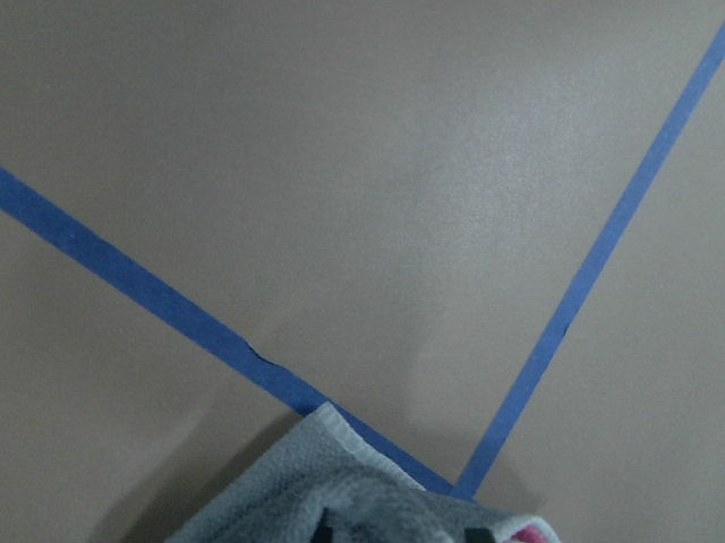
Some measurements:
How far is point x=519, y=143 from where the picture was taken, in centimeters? about 21.6 centimeters
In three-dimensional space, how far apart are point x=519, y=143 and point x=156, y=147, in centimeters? about 13.9 centimeters
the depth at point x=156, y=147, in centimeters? about 17.1 centimeters
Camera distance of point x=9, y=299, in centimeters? about 15.7 centimeters
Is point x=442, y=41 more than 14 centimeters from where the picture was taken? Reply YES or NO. YES
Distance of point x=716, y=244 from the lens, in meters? about 0.251 meters
